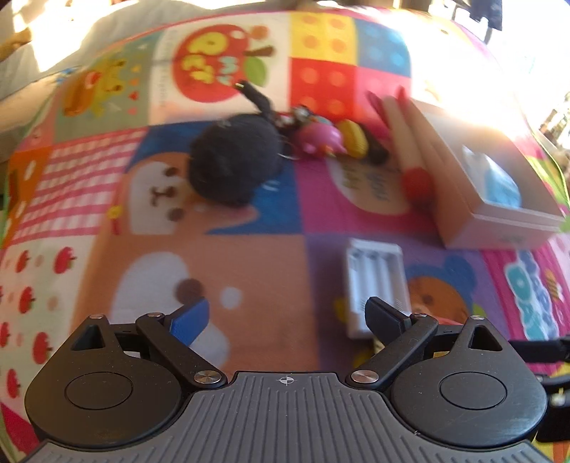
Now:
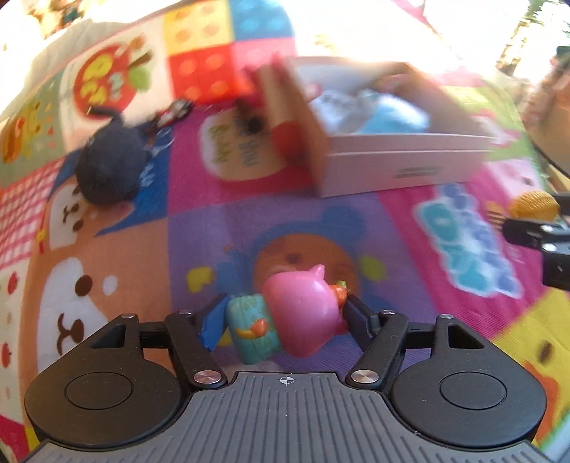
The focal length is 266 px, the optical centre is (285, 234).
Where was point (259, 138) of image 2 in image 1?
[384, 172]
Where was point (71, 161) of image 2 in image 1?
[159, 135]
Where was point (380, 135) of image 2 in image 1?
[507, 206]
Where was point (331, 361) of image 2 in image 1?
hidden
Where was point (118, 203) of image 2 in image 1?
[235, 203]
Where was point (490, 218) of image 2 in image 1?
[546, 284]
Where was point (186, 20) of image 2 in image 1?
[314, 27]
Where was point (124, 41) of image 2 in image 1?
[242, 25]
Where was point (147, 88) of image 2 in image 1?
[263, 83]
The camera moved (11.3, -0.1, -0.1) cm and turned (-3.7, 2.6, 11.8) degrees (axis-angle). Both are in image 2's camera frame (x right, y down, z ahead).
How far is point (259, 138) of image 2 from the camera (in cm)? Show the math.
Match in image 1: (384, 172)
Lens distortion: too large to triangulate
Depth: about 29.3 cm
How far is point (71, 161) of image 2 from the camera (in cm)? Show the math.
Match in image 1: (159, 135)
Lens distortion: too large to triangulate
Depth: about 29.2 cm
